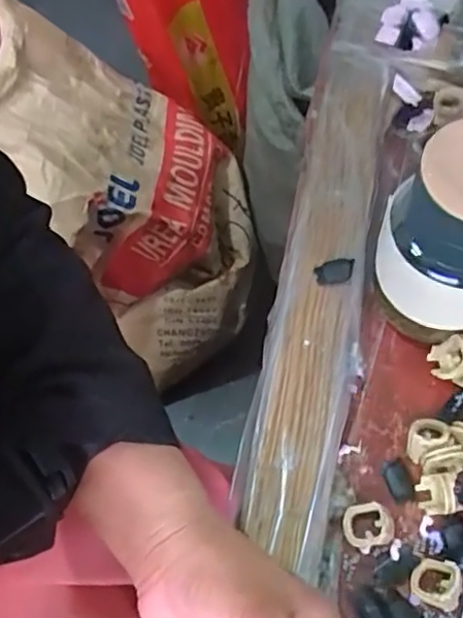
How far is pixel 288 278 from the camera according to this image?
0.368 metres

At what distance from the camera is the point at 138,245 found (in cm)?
84.6

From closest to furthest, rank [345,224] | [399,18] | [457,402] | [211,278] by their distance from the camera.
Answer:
1. [457,402]
2. [345,224]
3. [399,18]
4. [211,278]

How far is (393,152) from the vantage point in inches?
15.87

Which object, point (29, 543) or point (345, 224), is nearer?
point (29, 543)

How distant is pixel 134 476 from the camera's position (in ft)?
0.851

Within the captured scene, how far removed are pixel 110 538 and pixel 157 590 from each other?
3.3cm

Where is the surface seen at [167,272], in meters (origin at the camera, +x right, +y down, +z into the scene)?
(-0.086, -0.044, 0.892)

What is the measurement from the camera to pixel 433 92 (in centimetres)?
42.1

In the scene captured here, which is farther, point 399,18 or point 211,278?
point 211,278

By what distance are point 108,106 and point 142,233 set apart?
0.158 meters

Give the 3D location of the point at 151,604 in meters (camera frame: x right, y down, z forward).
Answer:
(-0.034, 0.125, 0.245)

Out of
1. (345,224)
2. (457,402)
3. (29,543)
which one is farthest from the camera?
(345,224)

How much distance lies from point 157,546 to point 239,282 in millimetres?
725

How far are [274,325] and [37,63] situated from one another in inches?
22.50

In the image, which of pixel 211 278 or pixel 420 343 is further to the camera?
pixel 211 278

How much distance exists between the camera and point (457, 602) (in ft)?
0.892

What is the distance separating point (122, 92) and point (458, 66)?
531 millimetres

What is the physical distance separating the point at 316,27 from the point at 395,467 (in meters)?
0.502

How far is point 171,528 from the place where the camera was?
0.249 m

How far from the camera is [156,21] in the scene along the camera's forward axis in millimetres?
827

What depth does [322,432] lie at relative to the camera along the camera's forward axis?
0.307 metres

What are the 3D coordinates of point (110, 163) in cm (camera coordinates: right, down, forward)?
(-14.3, -17.0, 80.3)
